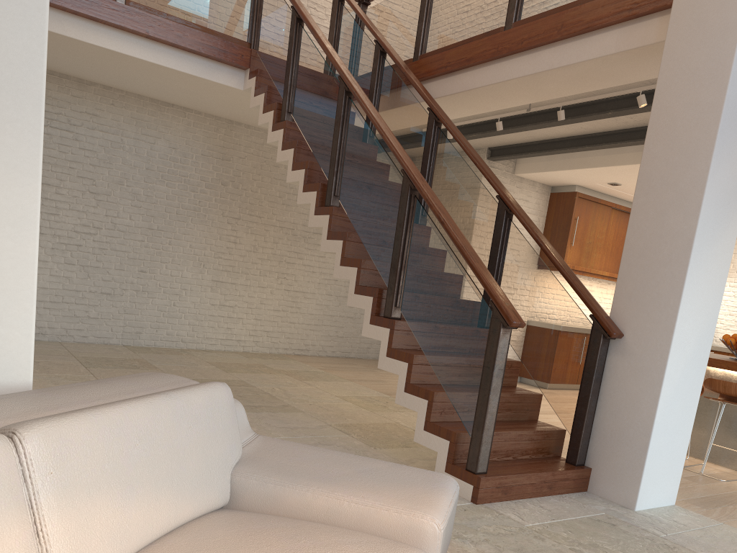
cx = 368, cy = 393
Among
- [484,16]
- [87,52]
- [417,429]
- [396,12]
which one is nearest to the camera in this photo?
[417,429]

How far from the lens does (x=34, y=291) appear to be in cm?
178

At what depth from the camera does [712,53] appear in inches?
137

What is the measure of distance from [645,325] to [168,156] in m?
5.92

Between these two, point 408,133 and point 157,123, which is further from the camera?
point 157,123

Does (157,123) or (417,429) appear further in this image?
(157,123)

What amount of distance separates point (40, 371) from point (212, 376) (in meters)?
1.57

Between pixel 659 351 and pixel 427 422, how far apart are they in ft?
4.68

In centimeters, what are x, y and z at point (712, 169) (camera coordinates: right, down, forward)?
(192, -125, 349)

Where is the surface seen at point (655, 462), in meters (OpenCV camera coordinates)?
(1.75, 0.42, 3.83)

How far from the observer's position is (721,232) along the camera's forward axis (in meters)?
3.68

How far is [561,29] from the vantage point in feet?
14.8

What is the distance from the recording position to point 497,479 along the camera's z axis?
3583 mm

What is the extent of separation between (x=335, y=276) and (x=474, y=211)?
47.7 inches

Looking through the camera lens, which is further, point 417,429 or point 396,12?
point 396,12

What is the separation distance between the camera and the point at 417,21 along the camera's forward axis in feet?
19.7

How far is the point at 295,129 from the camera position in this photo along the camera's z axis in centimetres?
559

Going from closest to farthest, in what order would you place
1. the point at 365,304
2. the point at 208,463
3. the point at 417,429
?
the point at 208,463
the point at 417,429
the point at 365,304

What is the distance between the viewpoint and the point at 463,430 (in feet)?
12.3

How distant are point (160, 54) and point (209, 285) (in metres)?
2.81

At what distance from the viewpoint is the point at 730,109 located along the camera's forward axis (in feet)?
11.3

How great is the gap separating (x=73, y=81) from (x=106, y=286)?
2.18m

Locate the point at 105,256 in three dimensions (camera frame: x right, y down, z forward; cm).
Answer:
(-304, -158, 726)
